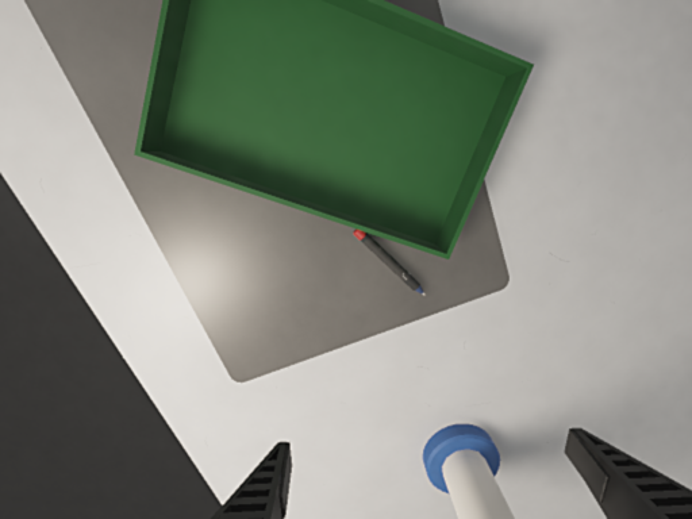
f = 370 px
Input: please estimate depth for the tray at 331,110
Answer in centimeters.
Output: About 33.8 centimeters.
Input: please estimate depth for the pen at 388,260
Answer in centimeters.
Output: About 37.4 centimeters.
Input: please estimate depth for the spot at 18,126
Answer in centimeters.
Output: About 33.4 centimeters.
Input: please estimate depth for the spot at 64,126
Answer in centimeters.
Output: About 33.6 centimeters.
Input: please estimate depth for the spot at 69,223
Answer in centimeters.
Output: About 36.1 centimeters.
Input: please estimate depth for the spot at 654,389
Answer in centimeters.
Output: About 44.8 centimeters.
